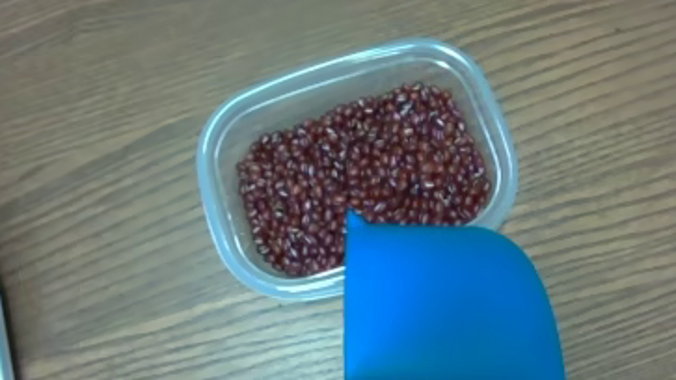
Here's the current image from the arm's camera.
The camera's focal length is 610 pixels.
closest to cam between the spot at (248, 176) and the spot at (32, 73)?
the spot at (248, 176)
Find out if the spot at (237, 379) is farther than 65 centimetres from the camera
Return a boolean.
false
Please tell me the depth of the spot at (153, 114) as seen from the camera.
40.3 centimetres
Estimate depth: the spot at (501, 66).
39.4 centimetres
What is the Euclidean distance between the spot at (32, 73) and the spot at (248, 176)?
18.1 centimetres
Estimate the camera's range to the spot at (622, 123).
37.9 centimetres
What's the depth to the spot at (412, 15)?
40.6 centimetres
